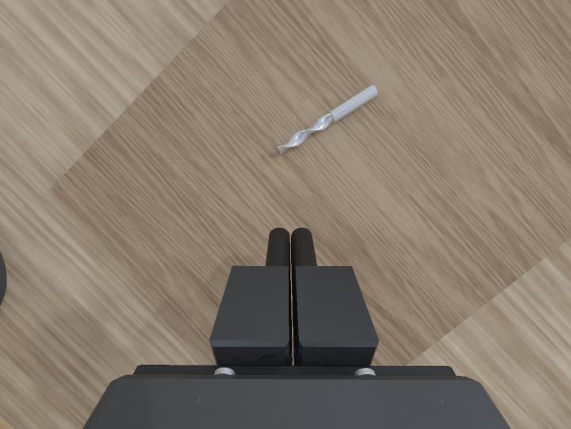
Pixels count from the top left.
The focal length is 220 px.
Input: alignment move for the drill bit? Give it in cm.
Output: 2.6 centimetres right, then 5.5 centimetres up
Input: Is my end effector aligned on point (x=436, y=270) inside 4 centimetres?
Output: no
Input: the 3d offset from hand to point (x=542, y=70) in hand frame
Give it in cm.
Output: 15.3 centimetres right, then 8.0 centimetres up, then 6.8 centimetres forward
